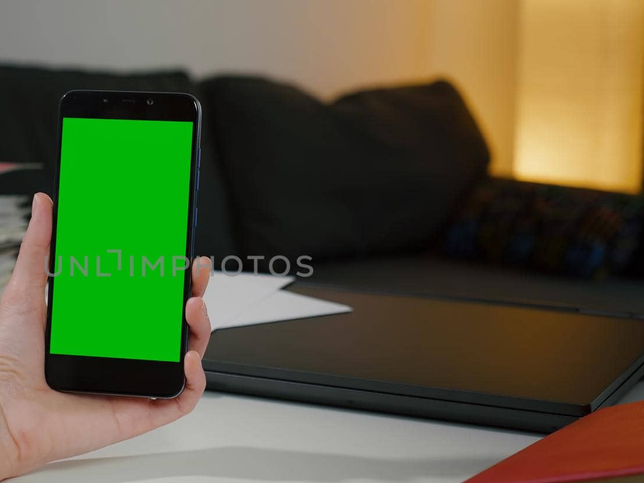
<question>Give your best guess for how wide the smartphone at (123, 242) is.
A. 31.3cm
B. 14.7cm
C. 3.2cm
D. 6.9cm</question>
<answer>D</answer>
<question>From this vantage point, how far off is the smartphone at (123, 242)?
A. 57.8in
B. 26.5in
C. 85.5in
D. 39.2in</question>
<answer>B</answer>
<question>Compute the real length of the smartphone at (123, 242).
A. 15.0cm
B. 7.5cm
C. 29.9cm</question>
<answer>A</answer>
